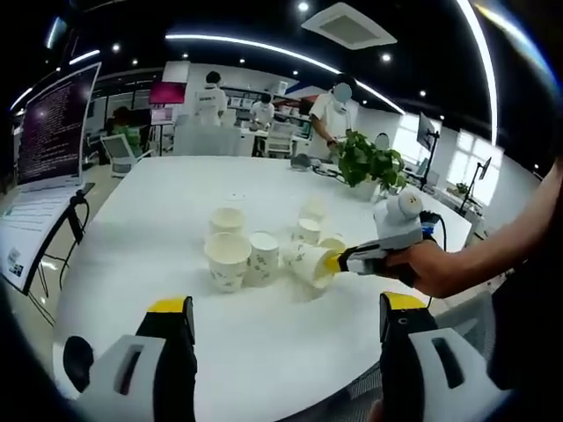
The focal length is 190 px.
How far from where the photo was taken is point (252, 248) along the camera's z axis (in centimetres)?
29.4

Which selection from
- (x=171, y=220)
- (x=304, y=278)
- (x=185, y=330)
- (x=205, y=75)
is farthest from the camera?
(x=205, y=75)

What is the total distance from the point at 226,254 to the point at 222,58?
497.2 cm

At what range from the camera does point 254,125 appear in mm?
3215

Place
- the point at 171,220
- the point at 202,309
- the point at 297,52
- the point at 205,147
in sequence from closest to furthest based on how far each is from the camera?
the point at 202,309, the point at 171,220, the point at 205,147, the point at 297,52

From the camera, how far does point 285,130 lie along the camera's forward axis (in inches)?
115.93

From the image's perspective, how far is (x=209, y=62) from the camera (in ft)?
10.555

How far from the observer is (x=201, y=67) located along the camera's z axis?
124.32 inches

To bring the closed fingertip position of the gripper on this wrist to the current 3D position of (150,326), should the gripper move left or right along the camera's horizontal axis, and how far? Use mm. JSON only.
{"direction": "left", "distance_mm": 64}

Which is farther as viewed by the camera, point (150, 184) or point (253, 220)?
point (150, 184)

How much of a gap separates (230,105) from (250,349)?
15.700 feet

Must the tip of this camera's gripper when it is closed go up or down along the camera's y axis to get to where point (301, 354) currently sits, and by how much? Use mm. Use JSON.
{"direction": "down", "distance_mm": 160}

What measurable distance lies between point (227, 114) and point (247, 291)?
2.906 m

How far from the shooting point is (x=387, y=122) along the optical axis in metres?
4.952

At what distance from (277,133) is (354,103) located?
4317mm

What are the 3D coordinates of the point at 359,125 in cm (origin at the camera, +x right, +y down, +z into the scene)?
(257.9, -302.4, 570.5)

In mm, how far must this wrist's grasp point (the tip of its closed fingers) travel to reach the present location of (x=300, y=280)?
246

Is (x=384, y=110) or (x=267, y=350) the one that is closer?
(x=267, y=350)

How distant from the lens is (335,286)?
350 mm

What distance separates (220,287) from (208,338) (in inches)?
3.78

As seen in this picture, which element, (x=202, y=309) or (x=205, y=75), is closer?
(x=202, y=309)

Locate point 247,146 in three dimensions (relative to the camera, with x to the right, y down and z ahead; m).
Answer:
(-0.590, -0.992, 2.695)

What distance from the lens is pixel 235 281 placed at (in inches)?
10.98

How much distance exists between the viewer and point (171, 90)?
6.029 feet

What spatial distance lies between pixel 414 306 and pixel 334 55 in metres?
4.838

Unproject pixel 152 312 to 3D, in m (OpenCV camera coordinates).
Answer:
(-0.074, 0.056, 0.071)

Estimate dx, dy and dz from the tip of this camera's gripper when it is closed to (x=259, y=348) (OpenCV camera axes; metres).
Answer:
(-0.035, 0.148, 0.088)
